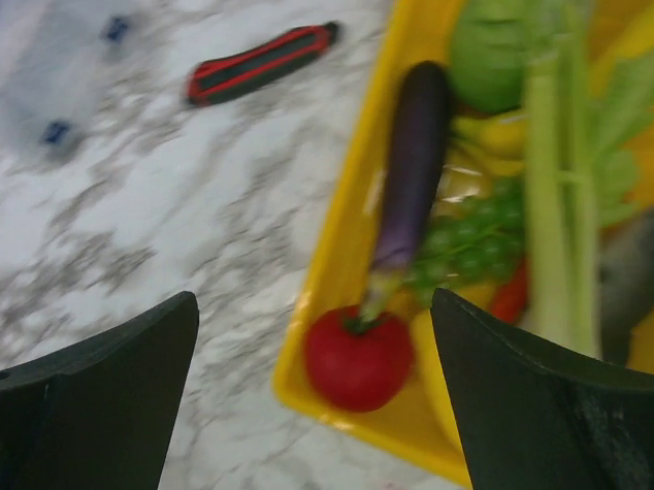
camera to the yellow tray at (348, 256) longer than camera to the red tomato at (358, 362)? Answer in JSON.
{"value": true}
Determine the distance from the green ball at (492, 50) to the purple eggplant at (410, 163). Report lengths in m. Answer in JSON.
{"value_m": 0.087}
Camera distance of the purple eggplant at (410, 163) (m)? Answer in JSON.
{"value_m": 0.293}
What's the camera depth reading for the green ball at (492, 50) (m)? Answer in JSON.
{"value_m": 0.250}
Tell me: the spot at pixel (119, 378) or the spot at pixel (403, 159), which is nearer the camera? Answer in JSON.
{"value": "spot at pixel (119, 378)"}
